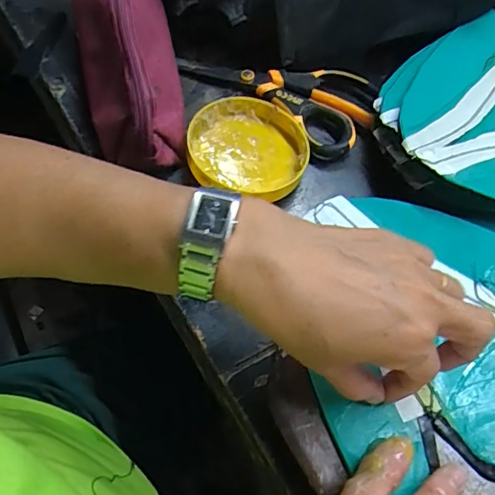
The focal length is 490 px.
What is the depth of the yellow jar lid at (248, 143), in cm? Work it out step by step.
Edge pixels: (186, 149), (309, 149)
Physical size across the view ≈ 9.7 cm
Size in the image = 309 - 186 = 123 px
Depth = focal length · physical size / size in the image = 490 · 9.7 / 123 = 38.6 cm
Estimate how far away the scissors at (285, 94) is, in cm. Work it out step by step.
Edge pixels: (180, 73), (376, 88)
Physical size across the view ≈ 16.2 cm
Size in the image = √((376 - 180)² + (88 - 73)²) = 197 px
Depth = focal length · physical size / size in the image = 490 · 16.2 / 197 = 40.3 cm
